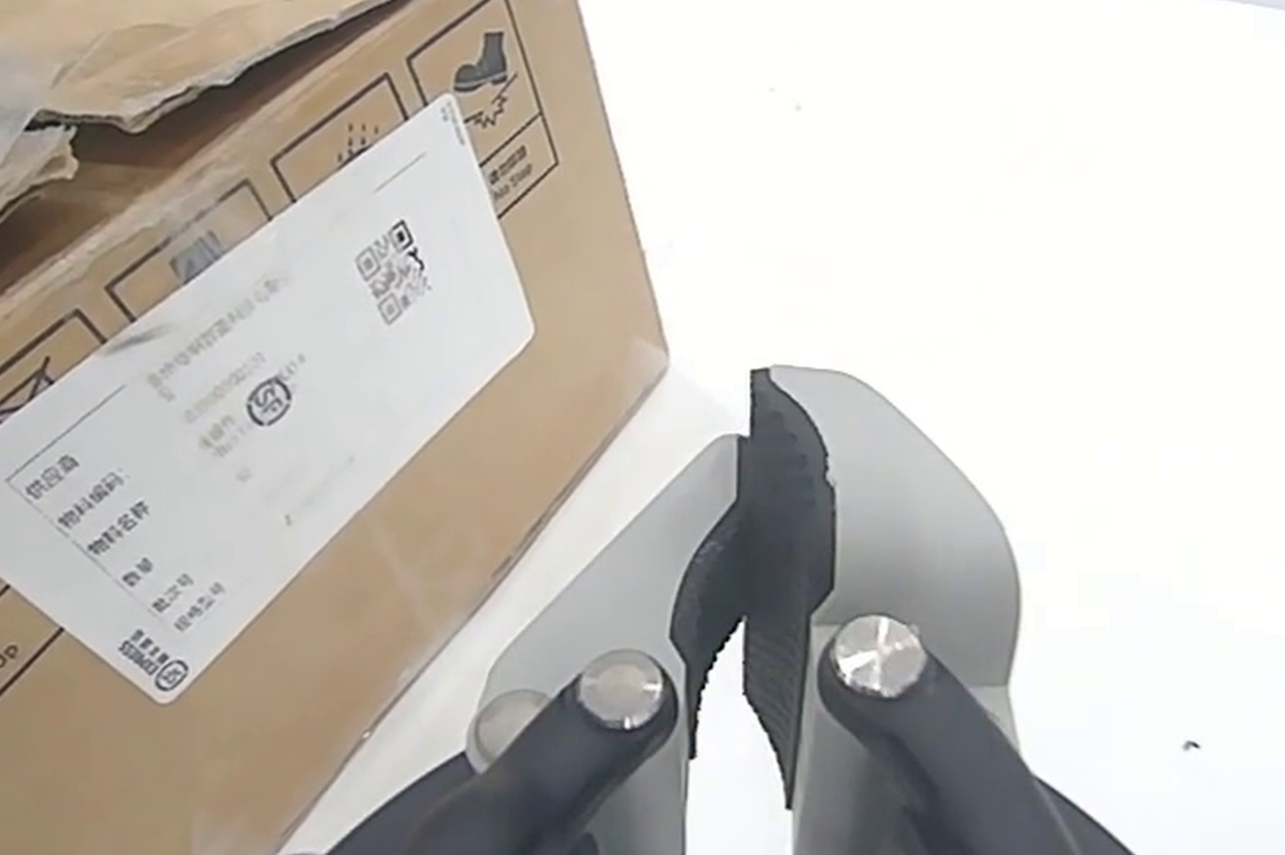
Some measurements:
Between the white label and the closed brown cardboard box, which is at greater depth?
the white label
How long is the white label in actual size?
I make the white label about 12.7 centimeters.
